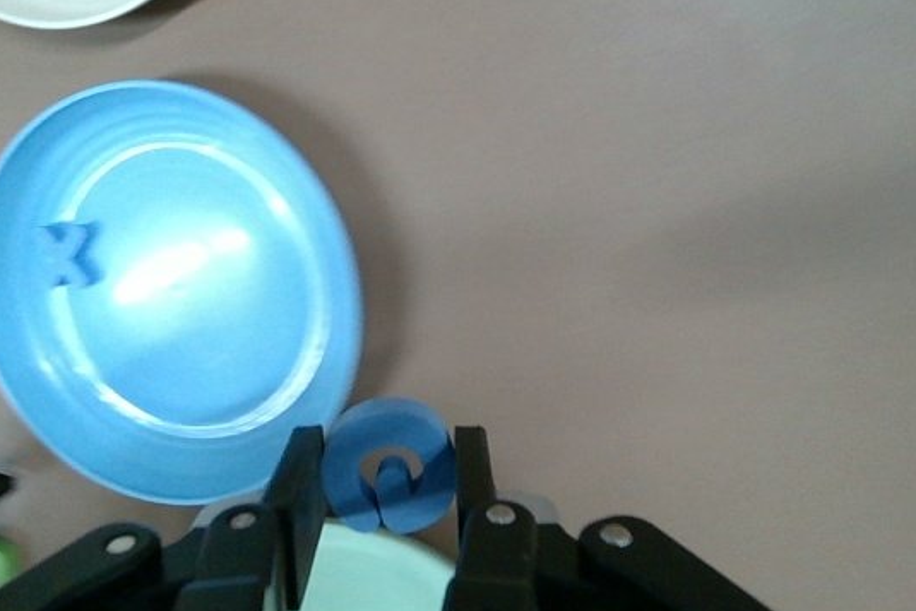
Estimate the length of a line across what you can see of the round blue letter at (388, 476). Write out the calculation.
Real size ≈ 2.9 cm
Endpoints: (388, 397), (388, 529)
Size in the image = 529 − 397 = 132 px
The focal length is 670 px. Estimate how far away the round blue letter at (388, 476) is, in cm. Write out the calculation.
Depth = focal length × real size / size in the image = 670 × 2.9 / 132 = 14.7 cm
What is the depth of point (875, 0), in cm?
24.8
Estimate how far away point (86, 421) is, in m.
0.330
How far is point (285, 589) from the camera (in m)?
0.121
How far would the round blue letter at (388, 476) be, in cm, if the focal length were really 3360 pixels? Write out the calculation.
Depth = focal length × real size / size in the image = 3360 × 2.9 / 132 = 73.8 cm
